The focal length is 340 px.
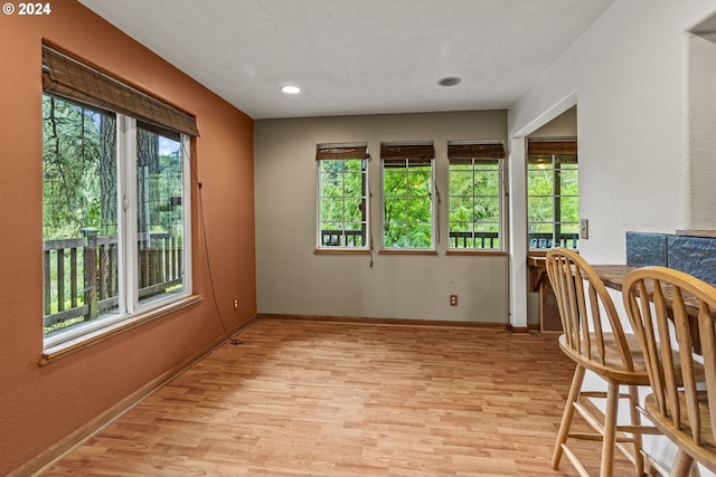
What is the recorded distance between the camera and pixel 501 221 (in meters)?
3.81

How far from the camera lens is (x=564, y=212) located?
3.75 m

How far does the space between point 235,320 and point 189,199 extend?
4.59ft

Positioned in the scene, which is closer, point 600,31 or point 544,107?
point 600,31

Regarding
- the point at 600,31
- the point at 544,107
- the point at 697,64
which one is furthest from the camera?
the point at 544,107

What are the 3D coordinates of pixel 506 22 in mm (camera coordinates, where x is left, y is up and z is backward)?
(-913, 1330, -2070)

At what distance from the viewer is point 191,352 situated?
2.82 metres

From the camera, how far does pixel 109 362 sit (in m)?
2.02

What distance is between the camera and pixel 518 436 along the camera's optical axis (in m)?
1.84

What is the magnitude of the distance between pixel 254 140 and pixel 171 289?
6.79 feet

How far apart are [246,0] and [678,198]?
2.32 metres

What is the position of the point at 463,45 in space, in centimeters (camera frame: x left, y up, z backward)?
(-73, 134, -232)

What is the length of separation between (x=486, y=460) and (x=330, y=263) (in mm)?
2663

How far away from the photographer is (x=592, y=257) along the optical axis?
2.10 m

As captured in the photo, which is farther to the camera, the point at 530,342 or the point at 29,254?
the point at 530,342

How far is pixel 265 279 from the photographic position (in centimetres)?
411

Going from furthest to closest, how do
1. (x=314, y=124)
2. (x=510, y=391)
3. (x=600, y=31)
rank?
(x=314, y=124)
(x=510, y=391)
(x=600, y=31)

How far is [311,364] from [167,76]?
8.27ft

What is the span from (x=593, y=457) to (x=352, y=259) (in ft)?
8.97

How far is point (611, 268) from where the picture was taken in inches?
63.7

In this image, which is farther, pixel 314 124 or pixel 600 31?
pixel 314 124

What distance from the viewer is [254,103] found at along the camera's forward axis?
3465mm

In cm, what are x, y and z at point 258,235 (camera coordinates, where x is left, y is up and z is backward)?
(121, 4, -412)
